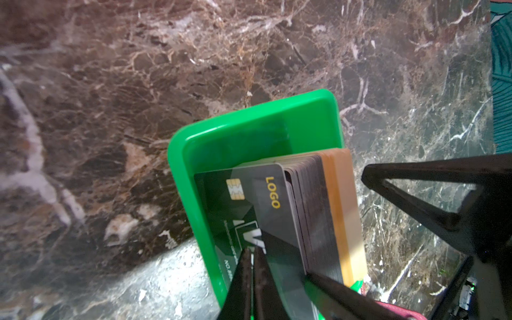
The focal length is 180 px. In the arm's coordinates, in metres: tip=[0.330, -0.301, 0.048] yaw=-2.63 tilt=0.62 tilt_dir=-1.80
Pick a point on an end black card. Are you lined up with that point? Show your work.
End black card: pixel (249, 199)
Spot straight below the gripper: (238, 245)
Error right in the image: about -0.001 m
Error up in the image: about 0.029 m
Image right, in the arm's axes = (cos(yaw), sin(yaw)) = (cos(-2.63), sin(-2.63)) = (-0.872, -0.490)
Image up, in the arm's axes = (-sin(yaw), cos(yaw)) = (0.490, -0.872)
Move = error right * image right + error up * image up = -0.001 * (-0.872, -0.490) + 0.029 * (0.490, -0.872) = (0.015, -0.025) m
Target = tip + move = (0.330, -0.301) + (0.015, -0.025) = (0.345, -0.326) m
Distance to move = sqrt(0.015^2 + (-0.025)^2) = 0.029 m
Lined up (within 0.02 m)? 0.029 >= 0.02, so no
